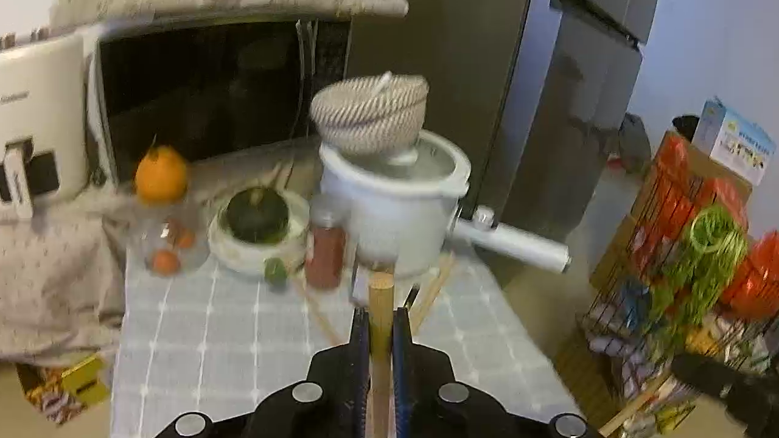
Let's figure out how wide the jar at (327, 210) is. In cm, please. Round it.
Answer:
About 6 cm.
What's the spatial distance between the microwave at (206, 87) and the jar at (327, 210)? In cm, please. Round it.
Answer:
About 29 cm.
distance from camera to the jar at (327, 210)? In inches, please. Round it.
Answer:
About 20 in.
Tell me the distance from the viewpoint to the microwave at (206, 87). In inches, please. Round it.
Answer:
About 20 in.
